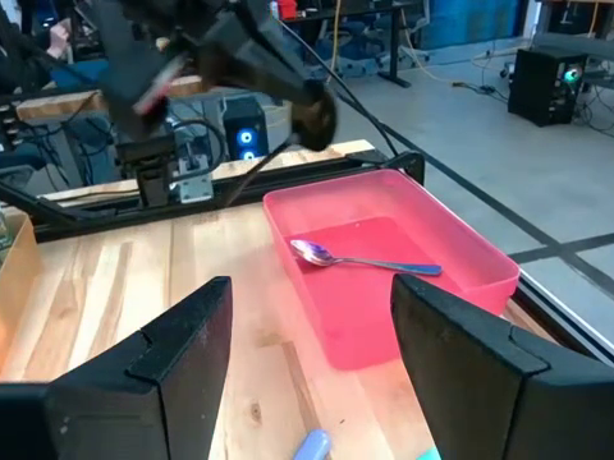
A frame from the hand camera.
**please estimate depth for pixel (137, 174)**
I'd estimate 23.6 in.

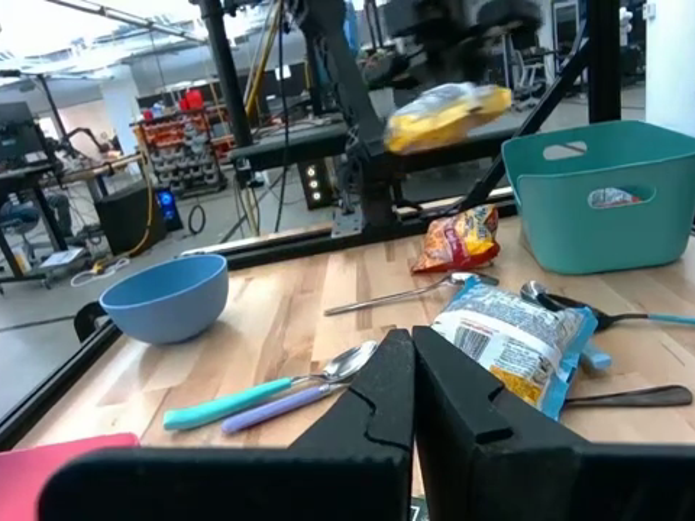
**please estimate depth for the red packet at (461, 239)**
I'd estimate 22.7 in.

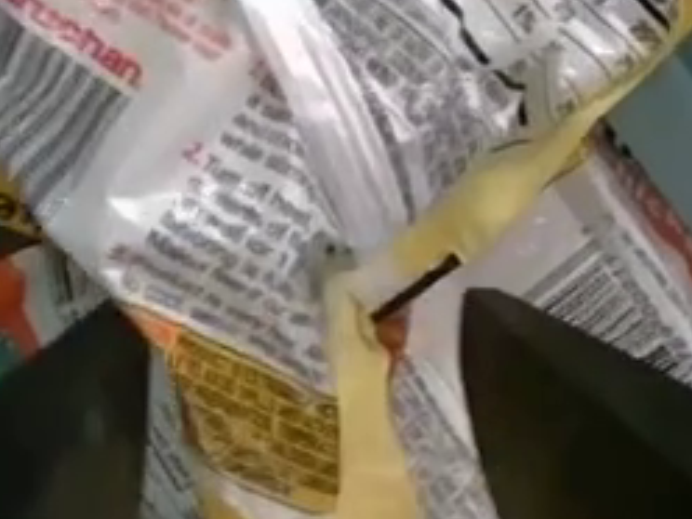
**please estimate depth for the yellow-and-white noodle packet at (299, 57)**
I'd estimate 3.4 in.

